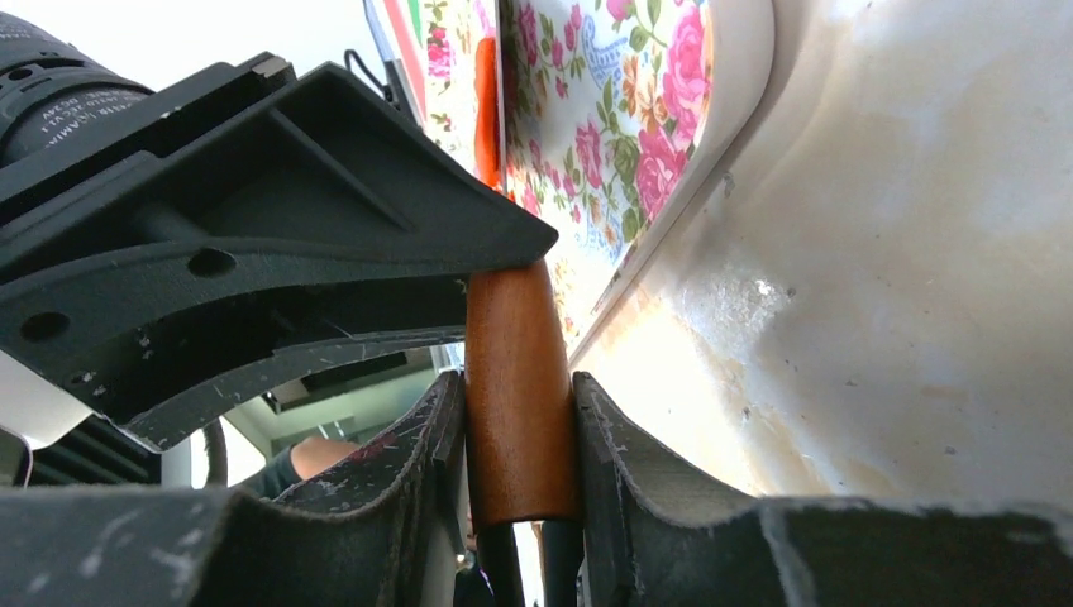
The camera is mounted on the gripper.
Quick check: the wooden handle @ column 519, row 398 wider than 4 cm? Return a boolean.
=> false
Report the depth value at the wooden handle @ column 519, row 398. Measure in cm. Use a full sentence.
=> The wooden handle @ column 519, row 398 is at a depth of 11.8 cm.
